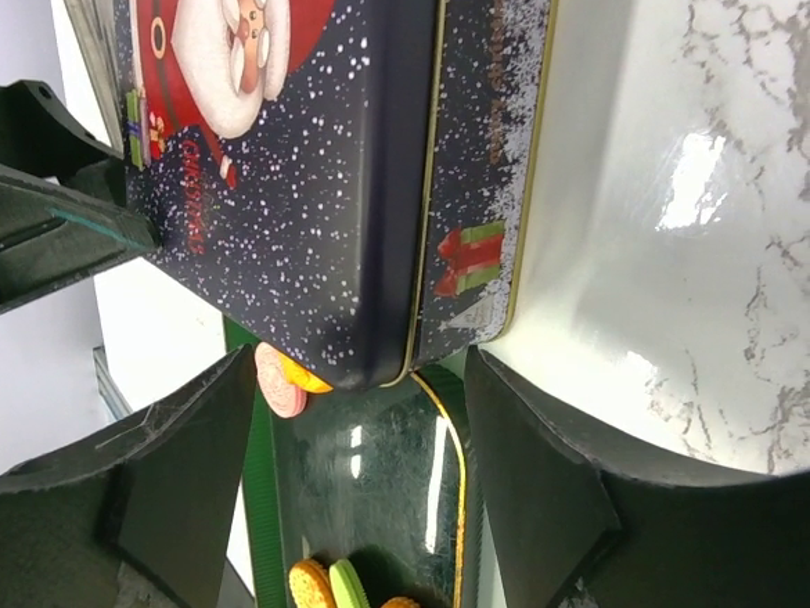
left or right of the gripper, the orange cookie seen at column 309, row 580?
Left

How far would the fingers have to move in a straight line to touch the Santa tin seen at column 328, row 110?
2.6 inches

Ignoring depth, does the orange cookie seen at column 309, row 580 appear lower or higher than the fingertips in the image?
Lower

